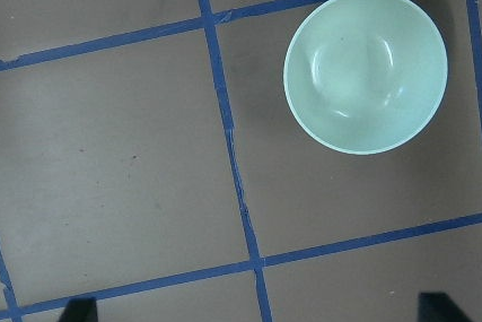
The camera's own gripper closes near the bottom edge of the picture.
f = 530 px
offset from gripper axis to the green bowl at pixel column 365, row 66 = right: 12.4 cm and up: 6.9 cm
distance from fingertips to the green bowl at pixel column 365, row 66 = 36.1 cm
